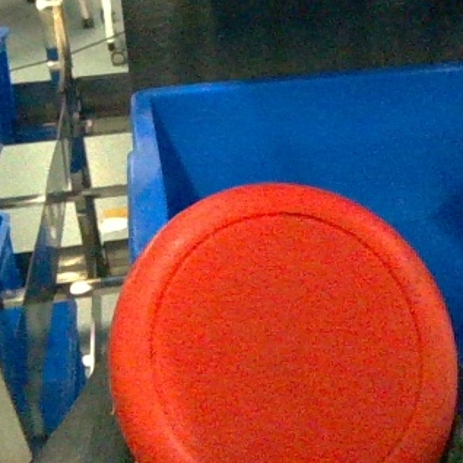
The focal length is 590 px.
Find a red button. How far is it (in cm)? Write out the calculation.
Location: (284, 351)
Endpoints: (111, 336), (453, 336)
Apparent size = 453 - 111 = 342 px
Actual size ≈ 3.9 cm
Distance from the camera = focal length * actual size / apparent size = 590 * 3.9 / 342 = 6.7 cm
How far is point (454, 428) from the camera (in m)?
0.07
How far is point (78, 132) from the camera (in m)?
0.99
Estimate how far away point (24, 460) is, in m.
0.35
